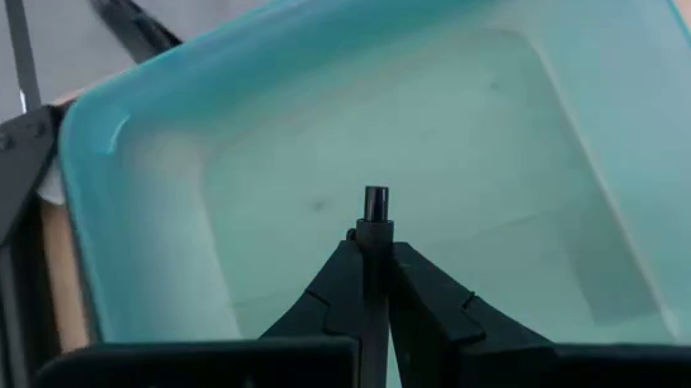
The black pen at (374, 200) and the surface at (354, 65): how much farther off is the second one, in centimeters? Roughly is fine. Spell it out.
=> Eight centimetres.
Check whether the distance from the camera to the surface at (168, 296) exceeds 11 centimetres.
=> Yes.
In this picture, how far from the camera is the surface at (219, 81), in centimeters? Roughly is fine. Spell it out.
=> Seventeen centimetres.
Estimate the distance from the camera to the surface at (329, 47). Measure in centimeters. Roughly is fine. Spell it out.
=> Eighteen centimetres.
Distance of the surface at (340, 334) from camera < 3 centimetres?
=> No.
